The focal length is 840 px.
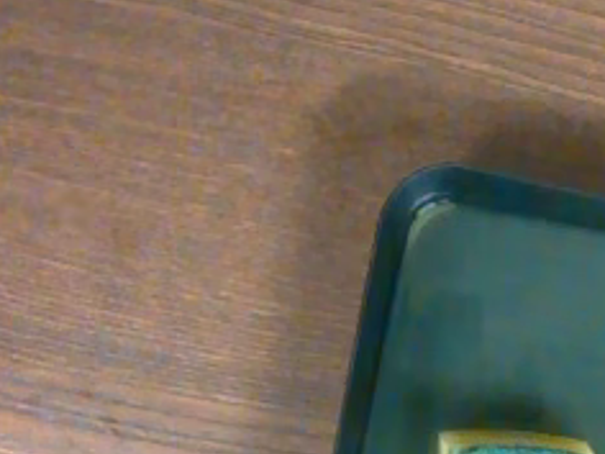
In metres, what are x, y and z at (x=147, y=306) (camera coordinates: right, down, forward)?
(-0.057, 0.031, 0.342)

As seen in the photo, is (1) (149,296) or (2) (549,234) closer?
(2) (549,234)

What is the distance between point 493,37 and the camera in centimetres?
33.3

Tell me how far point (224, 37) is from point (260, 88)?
0.025 metres

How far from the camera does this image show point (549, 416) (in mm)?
307

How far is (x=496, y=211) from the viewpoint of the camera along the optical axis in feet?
1.042

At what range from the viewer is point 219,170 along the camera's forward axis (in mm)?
344

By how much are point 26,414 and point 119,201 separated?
8.8 centimetres

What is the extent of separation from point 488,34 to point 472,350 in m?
0.127

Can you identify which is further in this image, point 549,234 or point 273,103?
point 273,103

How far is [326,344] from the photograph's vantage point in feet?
1.078

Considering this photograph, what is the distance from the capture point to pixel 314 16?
0.346 m

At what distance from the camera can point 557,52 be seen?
0.327 metres

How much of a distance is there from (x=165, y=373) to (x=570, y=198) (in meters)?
0.168

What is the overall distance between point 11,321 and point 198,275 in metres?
0.072

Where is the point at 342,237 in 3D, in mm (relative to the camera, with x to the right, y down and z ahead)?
(17, 4, 333)

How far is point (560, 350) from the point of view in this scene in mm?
309

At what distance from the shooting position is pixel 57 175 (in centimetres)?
35.4

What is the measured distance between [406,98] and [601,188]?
0.281ft

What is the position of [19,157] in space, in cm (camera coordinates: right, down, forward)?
(-10.5, -2.6, 35.7)
